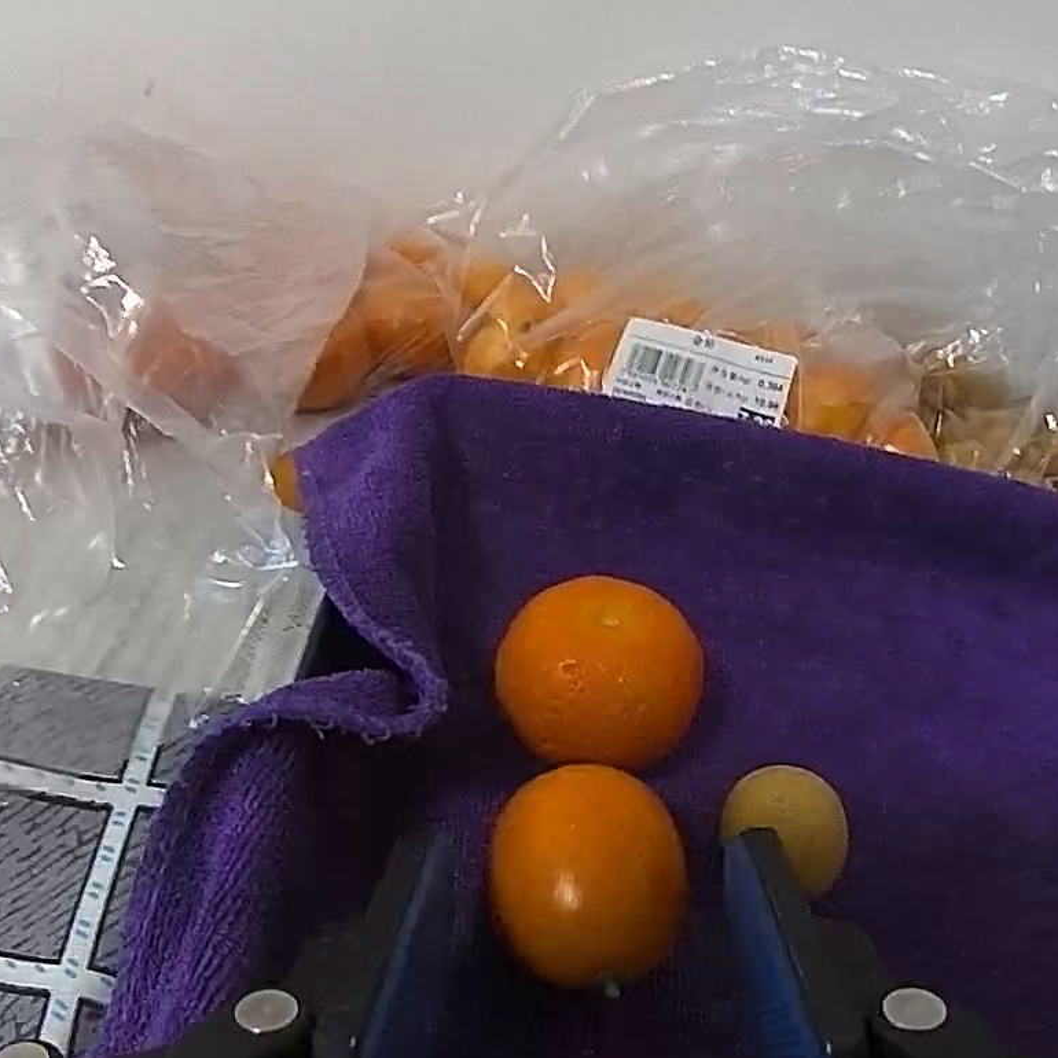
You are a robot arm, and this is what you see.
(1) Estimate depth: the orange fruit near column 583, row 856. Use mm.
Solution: Approximately 115 millimeters.
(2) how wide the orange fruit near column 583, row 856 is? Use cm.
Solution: 2.9 centimeters or so.
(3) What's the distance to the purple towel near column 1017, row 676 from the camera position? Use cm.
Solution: 21.2 centimeters.
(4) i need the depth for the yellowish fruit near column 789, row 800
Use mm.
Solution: About 142 millimeters.
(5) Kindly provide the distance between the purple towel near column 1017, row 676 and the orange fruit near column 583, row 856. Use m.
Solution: Roughly 0.154 meters.
